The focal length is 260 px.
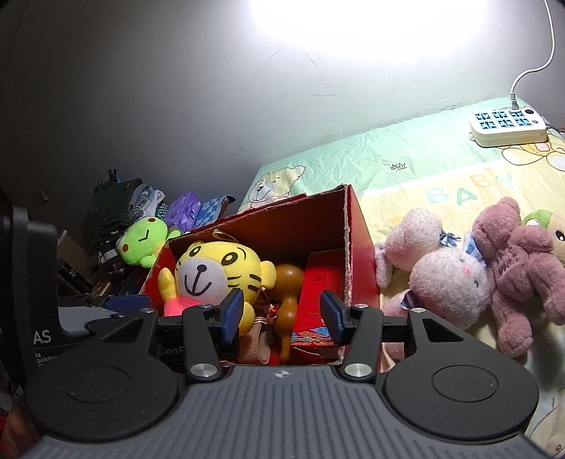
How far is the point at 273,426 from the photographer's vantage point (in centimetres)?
4.0

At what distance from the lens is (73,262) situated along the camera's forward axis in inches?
36.06

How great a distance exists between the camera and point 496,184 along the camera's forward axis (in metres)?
0.304

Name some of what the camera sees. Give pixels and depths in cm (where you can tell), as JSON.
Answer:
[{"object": "mauve bear", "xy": [522, 261]}, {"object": "box", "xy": [356, 247], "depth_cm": 22.1}, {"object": "gourd", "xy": [287, 285], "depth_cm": 31.8}, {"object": "pale pink plush", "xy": [448, 278], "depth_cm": 17.8}, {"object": "white power strip", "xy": [509, 123]}]

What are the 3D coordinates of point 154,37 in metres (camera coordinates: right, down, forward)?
(-0.351, -0.519, 0.507)

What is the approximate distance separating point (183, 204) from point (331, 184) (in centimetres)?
43.0

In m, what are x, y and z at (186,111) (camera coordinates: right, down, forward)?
(-0.281, -0.339, 0.671)

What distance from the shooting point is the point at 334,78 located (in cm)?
53.8

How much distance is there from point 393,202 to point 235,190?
1.857 feet

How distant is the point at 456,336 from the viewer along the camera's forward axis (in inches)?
2.50

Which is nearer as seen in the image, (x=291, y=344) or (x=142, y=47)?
(x=291, y=344)

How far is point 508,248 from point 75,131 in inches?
51.30

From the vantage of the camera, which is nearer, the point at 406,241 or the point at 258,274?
the point at 406,241

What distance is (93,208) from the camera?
1.081 meters

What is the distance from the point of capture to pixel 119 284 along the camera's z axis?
723mm

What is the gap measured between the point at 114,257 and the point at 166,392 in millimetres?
832

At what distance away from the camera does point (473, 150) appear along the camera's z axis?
37.4cm

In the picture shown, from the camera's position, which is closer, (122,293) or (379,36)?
(379,36)
